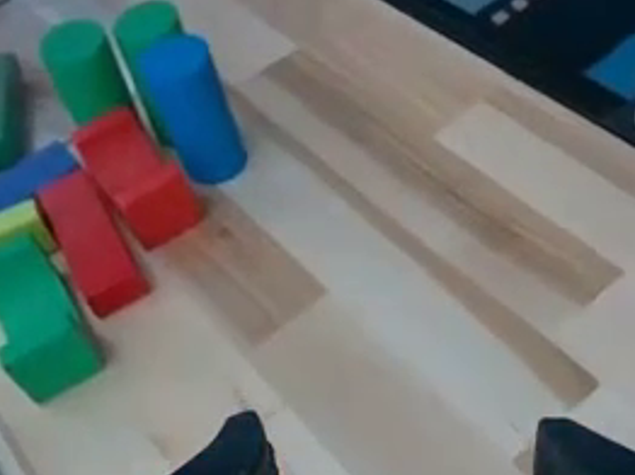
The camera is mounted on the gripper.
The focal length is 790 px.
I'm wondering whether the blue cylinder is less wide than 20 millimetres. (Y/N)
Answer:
N
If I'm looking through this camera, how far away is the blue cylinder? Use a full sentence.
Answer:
In this image, the depth of the blue cylinder is roughly 322 millimetres.
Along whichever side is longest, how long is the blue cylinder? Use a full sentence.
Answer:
From one end to the other, the blue cylinder is roughly 65 millimetres.
